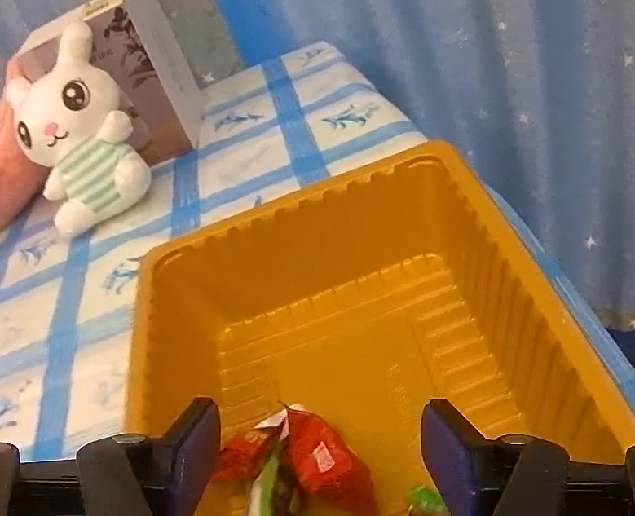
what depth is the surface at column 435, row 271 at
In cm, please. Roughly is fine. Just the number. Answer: 39
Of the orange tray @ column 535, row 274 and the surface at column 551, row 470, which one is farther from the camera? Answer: orange tray @ column 535, row 274
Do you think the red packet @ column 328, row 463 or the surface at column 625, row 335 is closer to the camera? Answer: red packet @ column 328, row 463
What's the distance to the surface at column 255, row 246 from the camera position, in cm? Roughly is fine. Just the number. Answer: 40
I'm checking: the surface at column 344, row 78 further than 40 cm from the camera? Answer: yes
